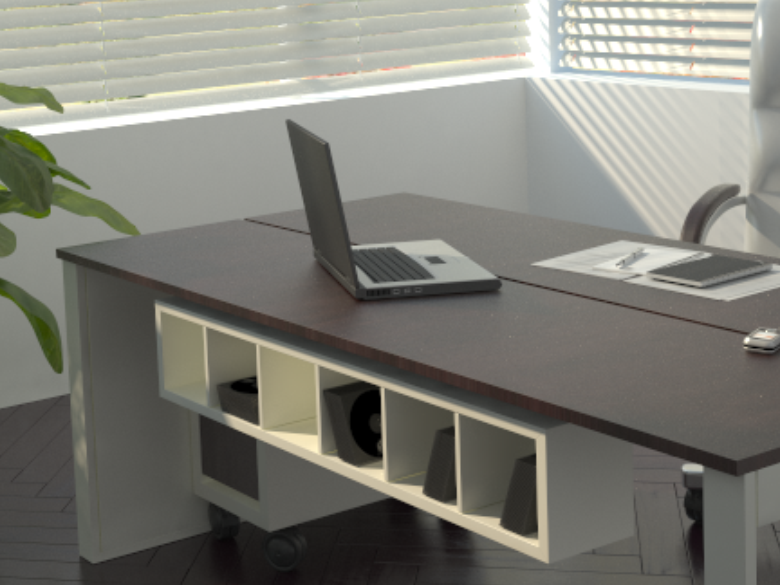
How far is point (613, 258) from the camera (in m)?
3.103
